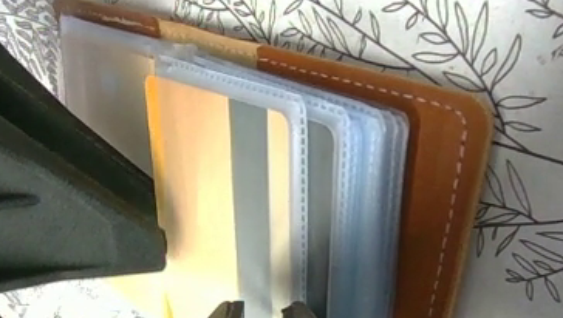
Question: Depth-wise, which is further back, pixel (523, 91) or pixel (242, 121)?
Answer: Probably pixel (242, 121).

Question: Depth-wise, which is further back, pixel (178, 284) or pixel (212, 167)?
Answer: Probably pixel (178, 284).

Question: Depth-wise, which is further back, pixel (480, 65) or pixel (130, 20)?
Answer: Probably pixel (130, 20).

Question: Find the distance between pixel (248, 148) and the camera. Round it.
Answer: 0.15 metres from the camera.

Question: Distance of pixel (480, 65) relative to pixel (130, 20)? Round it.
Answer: Around 0.11 metres.

